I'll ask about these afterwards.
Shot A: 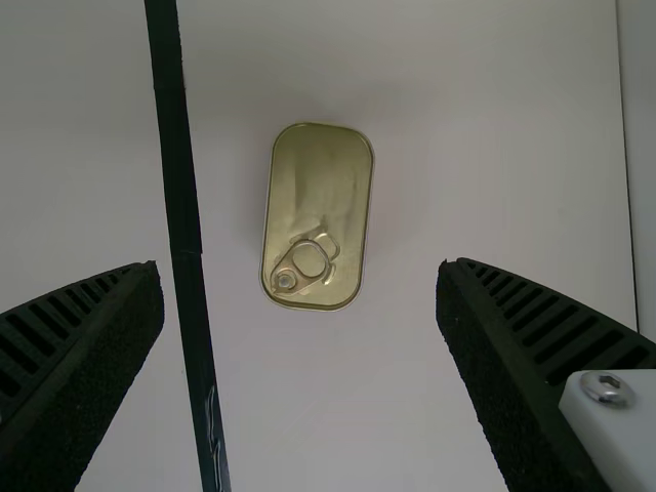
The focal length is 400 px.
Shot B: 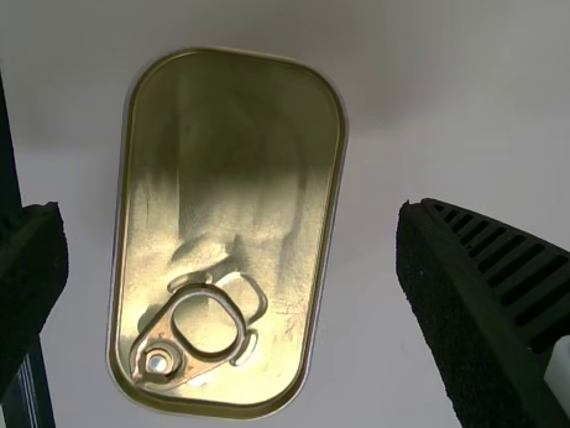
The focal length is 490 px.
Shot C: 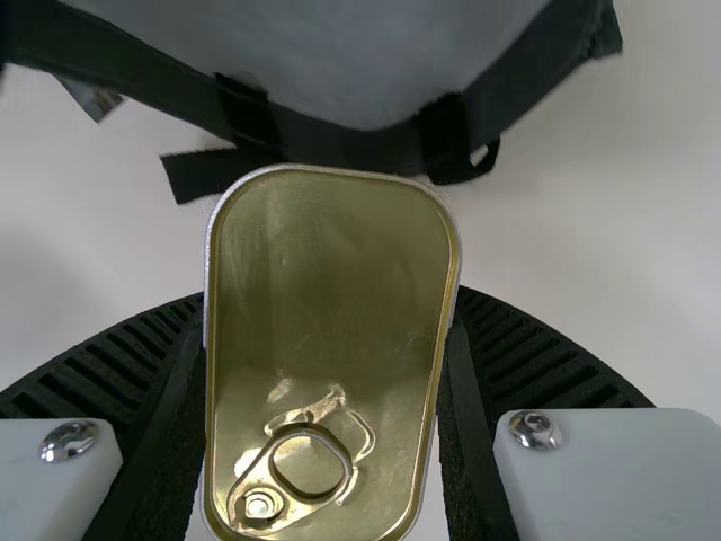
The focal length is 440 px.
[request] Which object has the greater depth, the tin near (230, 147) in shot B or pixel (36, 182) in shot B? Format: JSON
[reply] {"result": "pixel (36, 182) in shot B"}
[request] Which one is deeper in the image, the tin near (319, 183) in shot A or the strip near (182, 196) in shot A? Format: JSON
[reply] {"result": "strip"}
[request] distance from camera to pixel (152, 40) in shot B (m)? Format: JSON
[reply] {"result_m": 0.158}
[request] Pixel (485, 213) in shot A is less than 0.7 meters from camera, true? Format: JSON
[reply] {"result": true}
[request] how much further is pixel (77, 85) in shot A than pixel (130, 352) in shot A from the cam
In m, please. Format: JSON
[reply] {"result_m": 0.153}
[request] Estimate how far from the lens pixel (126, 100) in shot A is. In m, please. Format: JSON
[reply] {"result_m": 0.252}
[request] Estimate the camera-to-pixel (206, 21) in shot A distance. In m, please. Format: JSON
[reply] {"result_m": 0.256}
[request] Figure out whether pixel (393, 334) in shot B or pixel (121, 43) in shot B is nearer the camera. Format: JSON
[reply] {"result": "pixel (121, 43) in shot B"}
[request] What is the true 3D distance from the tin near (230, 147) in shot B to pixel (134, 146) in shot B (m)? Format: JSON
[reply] {"result_m": 0.024}
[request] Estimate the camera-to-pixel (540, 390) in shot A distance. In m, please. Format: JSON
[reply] {"result_m": 0.067}
